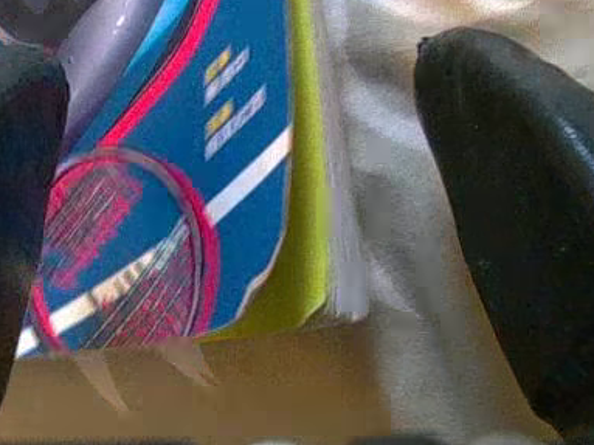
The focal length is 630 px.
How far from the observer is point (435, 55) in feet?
0.294

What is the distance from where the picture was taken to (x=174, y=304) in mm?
105

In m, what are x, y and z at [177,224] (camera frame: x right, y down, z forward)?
(-0.021, 0.000, 0.107)

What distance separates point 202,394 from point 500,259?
7.8 centimetres

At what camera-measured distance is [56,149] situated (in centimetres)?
8.8

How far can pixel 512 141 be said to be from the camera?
7.3 centimetres

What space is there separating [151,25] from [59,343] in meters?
0.063

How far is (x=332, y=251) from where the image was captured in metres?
0.100

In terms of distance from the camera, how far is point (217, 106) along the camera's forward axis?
0.109 m

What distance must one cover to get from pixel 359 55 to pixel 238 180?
1.62 inches

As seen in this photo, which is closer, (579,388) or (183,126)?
(579,388)

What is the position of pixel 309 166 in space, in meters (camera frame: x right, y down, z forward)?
(0.002, -0.009, 0.101)

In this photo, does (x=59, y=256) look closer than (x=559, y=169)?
No

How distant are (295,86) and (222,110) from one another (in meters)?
0.014

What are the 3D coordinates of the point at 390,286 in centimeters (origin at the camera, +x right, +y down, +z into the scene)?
(1.7, 1.1, 11.7)

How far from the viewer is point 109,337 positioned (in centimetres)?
11.1

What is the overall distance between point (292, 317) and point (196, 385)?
47mm

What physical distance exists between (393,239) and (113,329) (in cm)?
5.3

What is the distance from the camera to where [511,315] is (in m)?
0.076

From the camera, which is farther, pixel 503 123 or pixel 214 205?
pixel 214 205

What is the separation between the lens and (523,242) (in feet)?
0.238
